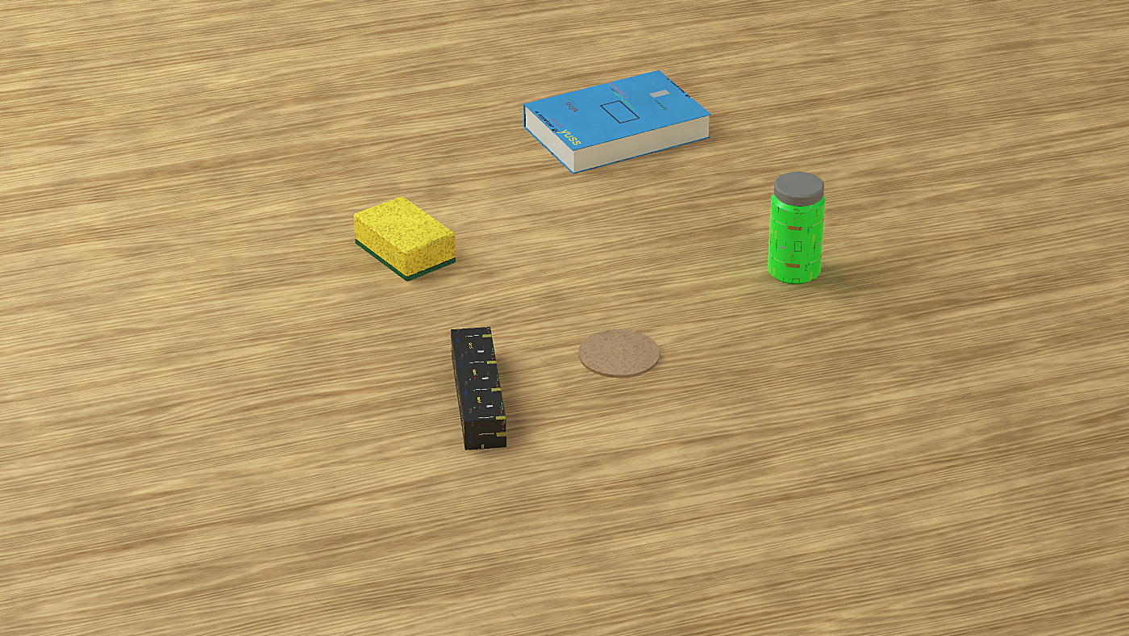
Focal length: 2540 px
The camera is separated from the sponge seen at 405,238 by 2.95 m.
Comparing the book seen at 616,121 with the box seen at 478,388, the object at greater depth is the book.
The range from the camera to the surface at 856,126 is 3.26 m.
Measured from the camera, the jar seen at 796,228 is 2.90 m away.
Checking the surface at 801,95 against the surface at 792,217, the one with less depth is the surface at 792,217.
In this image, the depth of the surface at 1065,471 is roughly 2.65 m.
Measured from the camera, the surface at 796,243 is 2.91 m away.
